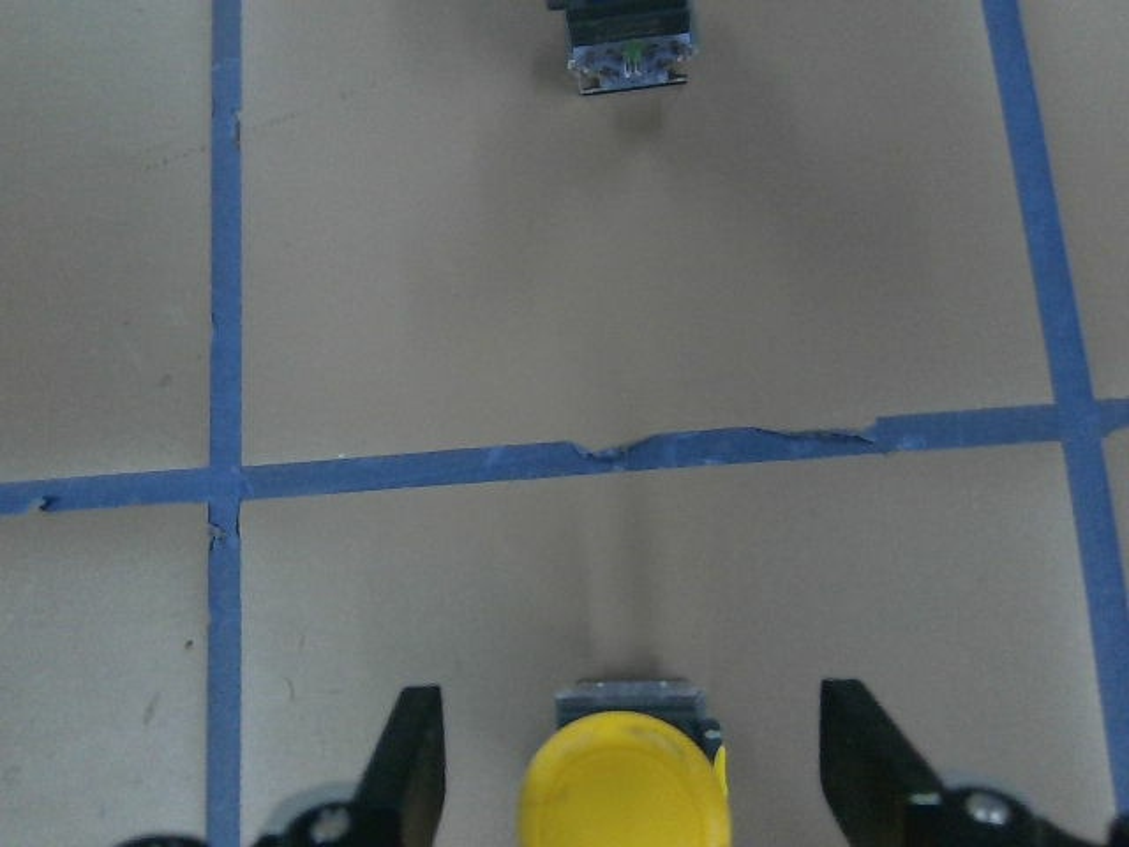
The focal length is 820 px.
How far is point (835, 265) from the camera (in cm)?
22.7
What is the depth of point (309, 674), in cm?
22.9
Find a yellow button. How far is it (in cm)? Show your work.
Pixel: (618, 780)
Edges: (526, 779), (718, 779)
Apparent span = 718 - 526 = 192 px
Real span ≈ 3.4 cm
Depth = focal length * real span / apparent span = 820 * 3.4 / 192 = 14.5 cm
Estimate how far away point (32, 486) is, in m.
0.249
